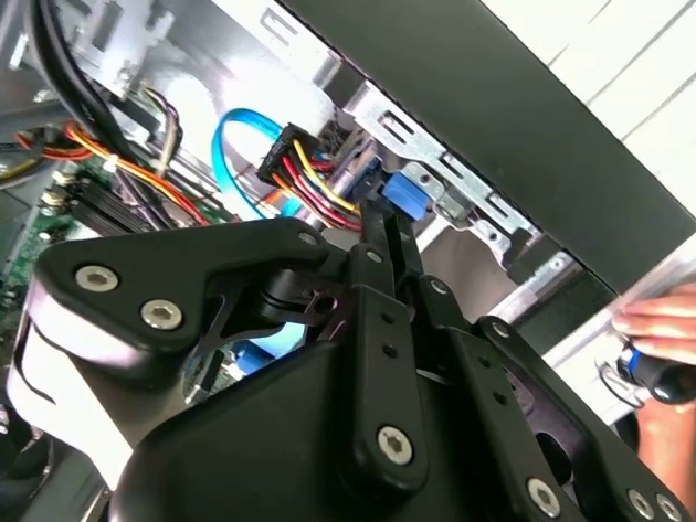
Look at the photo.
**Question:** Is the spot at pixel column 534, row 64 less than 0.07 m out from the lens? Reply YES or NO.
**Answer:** NO

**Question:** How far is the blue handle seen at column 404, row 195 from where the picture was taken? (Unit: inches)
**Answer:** 6.3

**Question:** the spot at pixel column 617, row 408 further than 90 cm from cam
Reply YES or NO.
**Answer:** NO

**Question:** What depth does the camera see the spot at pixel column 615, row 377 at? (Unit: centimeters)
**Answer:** 38.5

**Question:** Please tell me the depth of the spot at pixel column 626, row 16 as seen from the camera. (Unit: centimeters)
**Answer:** 27.2

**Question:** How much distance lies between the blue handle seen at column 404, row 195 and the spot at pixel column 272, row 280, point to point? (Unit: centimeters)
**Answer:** 7.1

